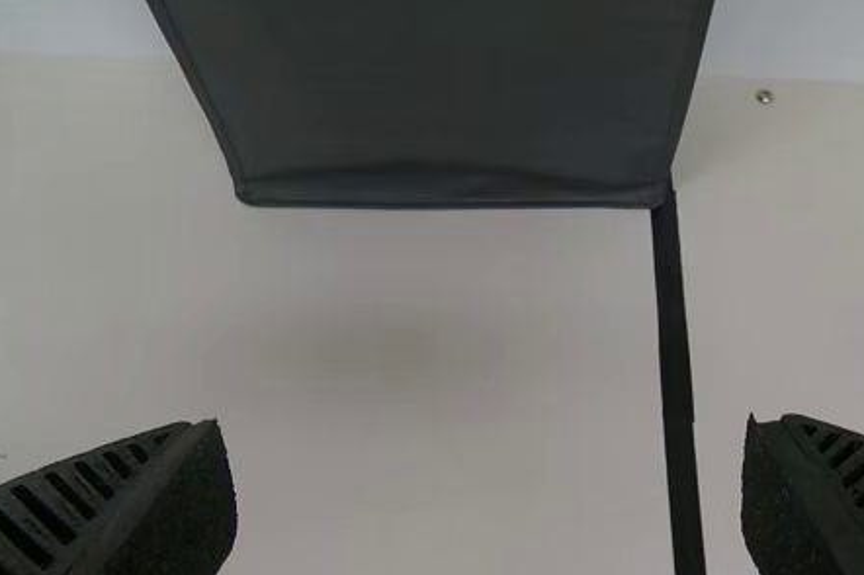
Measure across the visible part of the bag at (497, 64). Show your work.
Physical size ≈ 29.0 cm
Edge pixels: (180, 64), (696, 64)
Size in the image = 696 - 180 = 516 px
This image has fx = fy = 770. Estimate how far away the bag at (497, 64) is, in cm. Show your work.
Distance from the camera = focal length × physical size / size in the image = 770 × 29.0 / 516 = 43.3 cm
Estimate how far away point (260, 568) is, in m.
0.424
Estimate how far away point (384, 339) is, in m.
0.487
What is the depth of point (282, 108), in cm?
45.0
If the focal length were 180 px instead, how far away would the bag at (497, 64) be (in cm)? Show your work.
Distance from the camera = focal length × physical size / size in the image = 180 × 29.0 / 516 = 10.1 cm
